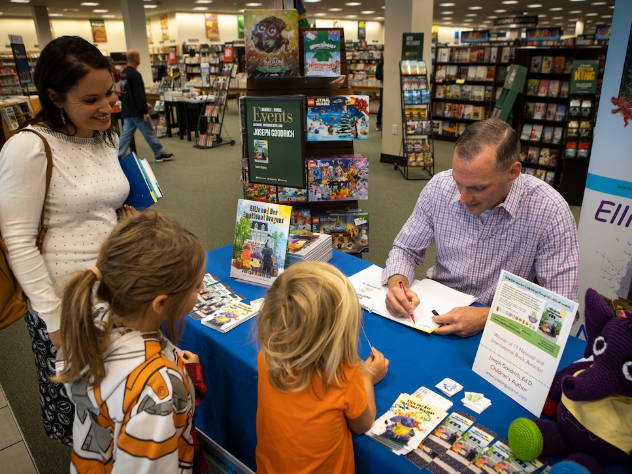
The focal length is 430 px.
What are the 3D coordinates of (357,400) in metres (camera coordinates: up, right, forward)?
(-0.39, 0.10, 1.02)

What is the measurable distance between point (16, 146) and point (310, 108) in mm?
1723

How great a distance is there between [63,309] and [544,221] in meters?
1.57

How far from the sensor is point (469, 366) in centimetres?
131

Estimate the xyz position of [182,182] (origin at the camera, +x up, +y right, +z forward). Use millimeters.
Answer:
(833, -2042, 6676)

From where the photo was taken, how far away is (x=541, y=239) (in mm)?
1624

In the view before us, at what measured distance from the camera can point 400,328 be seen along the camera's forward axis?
5.00 feet

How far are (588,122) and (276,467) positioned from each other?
603cm

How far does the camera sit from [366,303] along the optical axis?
65.6 inches

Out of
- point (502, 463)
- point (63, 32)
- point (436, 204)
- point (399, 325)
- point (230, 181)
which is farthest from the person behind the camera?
point (63, 32)

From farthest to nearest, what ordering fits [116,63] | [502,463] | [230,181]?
[116,63], [230,181], [502,463]

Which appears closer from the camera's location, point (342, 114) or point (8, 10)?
point (342, 114)

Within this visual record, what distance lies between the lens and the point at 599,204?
2.46 meters

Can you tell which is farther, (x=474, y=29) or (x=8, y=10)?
(x=474, y=29)

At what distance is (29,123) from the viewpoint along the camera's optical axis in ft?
4.59

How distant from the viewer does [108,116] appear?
4.94 ft

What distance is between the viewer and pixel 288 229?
69.9 inches

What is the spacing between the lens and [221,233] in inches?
187

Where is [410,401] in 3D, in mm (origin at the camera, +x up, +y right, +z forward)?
(-445, 255, 1164)

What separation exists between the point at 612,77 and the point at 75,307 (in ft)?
8.90

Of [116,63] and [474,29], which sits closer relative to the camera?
[116,63]

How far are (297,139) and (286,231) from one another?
2.60 feet

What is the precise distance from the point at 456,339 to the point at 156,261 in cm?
99
